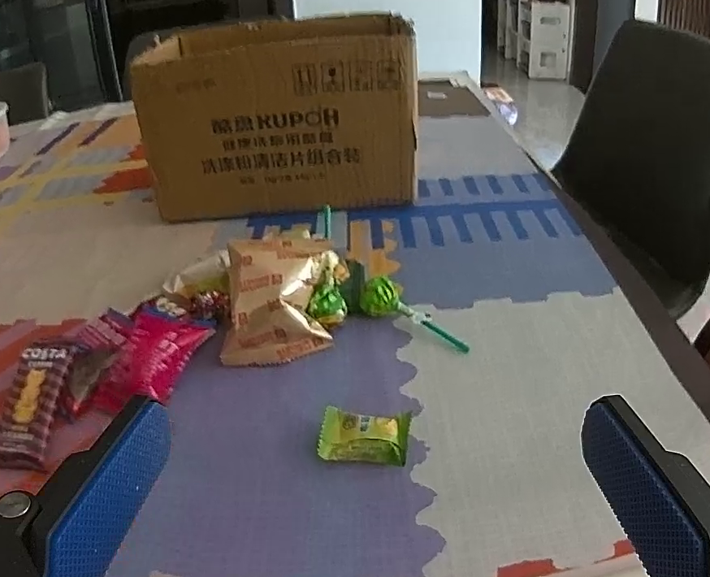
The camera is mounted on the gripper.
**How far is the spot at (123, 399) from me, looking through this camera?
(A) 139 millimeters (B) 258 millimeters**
B

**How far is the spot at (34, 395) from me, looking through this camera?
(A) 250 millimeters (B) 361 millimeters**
A

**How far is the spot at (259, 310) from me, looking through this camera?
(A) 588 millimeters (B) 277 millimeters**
B

